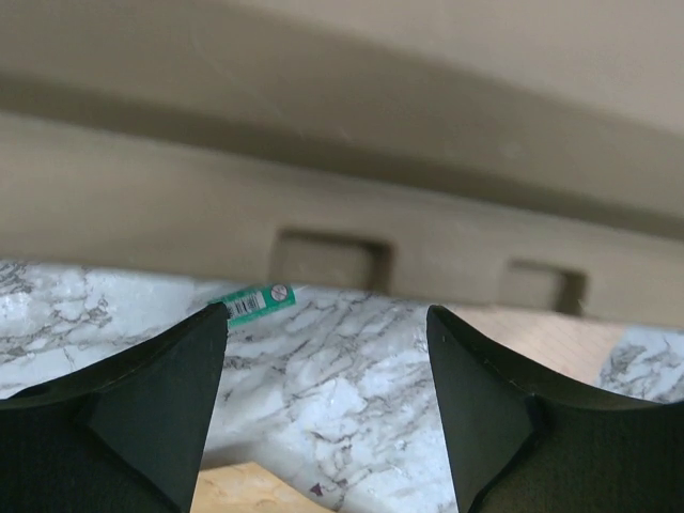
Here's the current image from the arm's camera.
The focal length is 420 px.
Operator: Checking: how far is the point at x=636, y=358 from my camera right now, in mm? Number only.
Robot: 347
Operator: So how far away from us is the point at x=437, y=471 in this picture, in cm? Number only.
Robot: 29.3
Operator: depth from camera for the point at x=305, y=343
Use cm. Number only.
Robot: 26.5
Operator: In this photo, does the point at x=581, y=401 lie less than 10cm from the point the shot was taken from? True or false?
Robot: true
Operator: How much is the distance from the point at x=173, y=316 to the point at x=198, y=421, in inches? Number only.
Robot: 5.4
